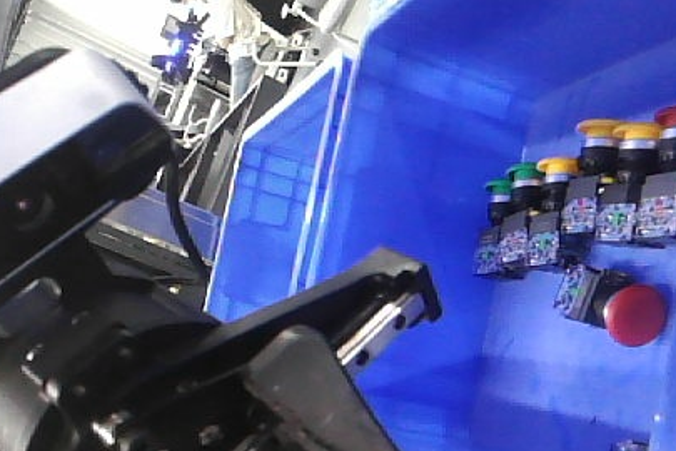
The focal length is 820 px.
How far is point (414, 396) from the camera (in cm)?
66.8
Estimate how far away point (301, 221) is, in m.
1.05
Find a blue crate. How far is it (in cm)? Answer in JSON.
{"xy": [284, 162], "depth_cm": 104.1}
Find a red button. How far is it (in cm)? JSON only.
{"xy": [636, 311], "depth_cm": 48.7}
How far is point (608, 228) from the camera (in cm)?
52.1
